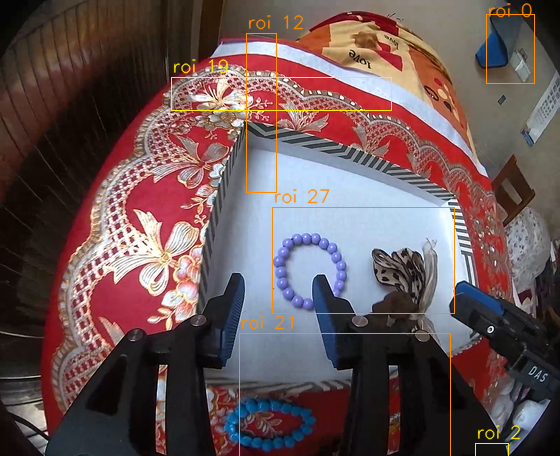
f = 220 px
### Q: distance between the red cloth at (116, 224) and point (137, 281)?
6 cm

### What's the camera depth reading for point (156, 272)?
16 cm

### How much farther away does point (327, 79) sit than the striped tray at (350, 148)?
6 cm

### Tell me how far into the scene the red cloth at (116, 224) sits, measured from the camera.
16 cm

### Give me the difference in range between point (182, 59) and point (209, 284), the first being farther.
27 cm

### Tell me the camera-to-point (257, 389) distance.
11 cm

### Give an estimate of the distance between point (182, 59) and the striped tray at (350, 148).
55 cm

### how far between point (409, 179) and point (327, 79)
20 cm

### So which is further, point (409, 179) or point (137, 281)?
Point (409, 179)

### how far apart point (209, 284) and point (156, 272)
5 cm

